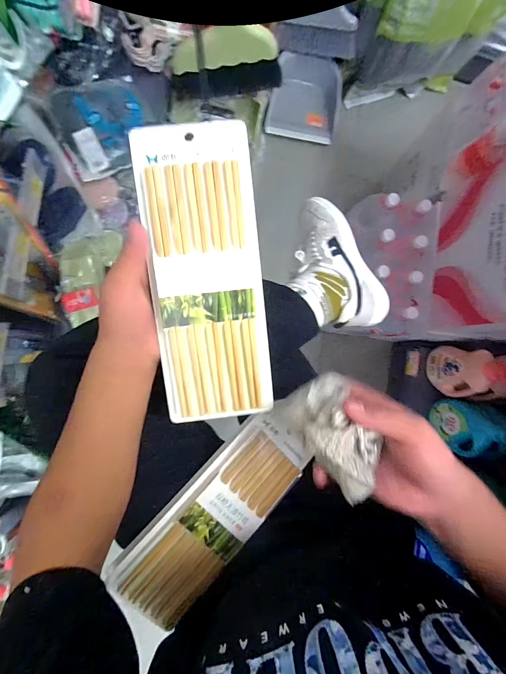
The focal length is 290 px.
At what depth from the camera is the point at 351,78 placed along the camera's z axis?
100.3cm

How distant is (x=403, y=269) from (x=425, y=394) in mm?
401

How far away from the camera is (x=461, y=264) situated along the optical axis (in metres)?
0.696

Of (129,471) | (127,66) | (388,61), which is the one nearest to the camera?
(129,471)

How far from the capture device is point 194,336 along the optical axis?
0.944ft

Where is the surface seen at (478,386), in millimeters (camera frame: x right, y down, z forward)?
(616, 135, 798)

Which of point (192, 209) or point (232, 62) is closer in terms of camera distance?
point (192, 209)

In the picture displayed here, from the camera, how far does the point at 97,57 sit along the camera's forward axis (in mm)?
761

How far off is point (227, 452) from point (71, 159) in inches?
29.74

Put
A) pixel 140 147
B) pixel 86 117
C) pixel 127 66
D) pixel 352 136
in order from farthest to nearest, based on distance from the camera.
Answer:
pixel 352 136, pixel 127 66, pixel 86 117, pixel 140 147

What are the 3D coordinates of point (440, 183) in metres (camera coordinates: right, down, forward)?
(0.509, -0.416, 0.792)

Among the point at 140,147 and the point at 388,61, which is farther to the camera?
the point at 388,61

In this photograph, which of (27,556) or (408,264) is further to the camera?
(408,264)

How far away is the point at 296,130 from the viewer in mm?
1080

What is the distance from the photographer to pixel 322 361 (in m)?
1.005

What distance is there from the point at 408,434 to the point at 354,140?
1.322 m

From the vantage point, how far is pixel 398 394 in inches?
39.40

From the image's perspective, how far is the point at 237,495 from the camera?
37.3 centimetres

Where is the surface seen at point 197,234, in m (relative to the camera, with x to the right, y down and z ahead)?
(-0.052, -0.096, 0.273)

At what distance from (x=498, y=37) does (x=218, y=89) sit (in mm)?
947

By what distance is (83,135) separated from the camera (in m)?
0.692

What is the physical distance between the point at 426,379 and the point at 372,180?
2.769 feet

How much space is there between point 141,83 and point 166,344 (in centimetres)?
95.3
